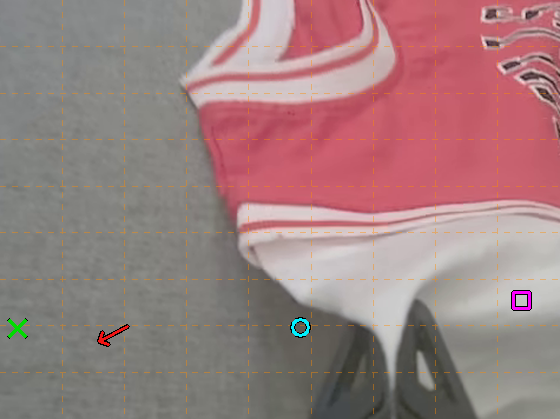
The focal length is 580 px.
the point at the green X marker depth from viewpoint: 15 cm
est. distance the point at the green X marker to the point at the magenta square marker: 12 cm
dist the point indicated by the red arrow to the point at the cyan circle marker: 5 cm
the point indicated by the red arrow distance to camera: 15 cm
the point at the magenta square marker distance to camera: 13 cm
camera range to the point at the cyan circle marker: 16 cm
